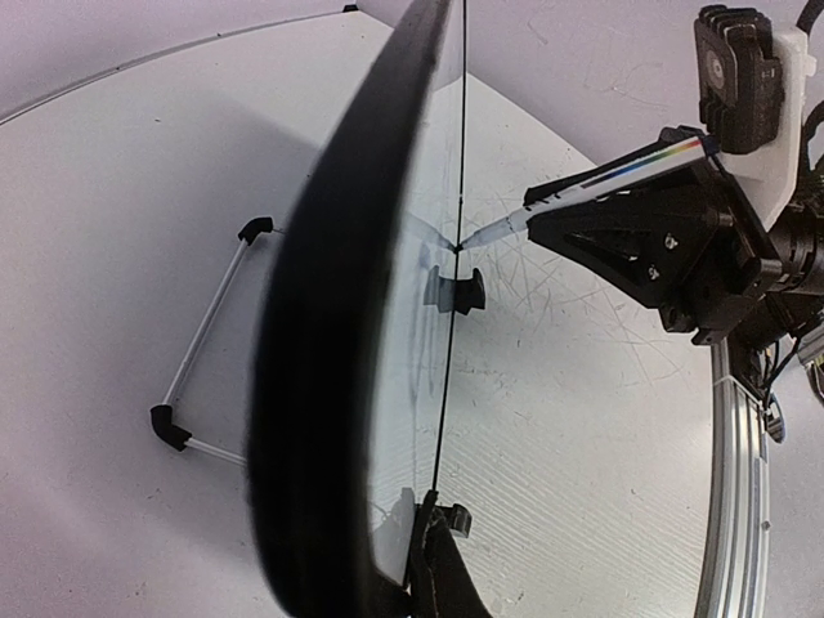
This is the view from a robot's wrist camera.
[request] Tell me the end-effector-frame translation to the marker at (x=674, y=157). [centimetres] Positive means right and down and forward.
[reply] 11.9, -7.5, 10.9
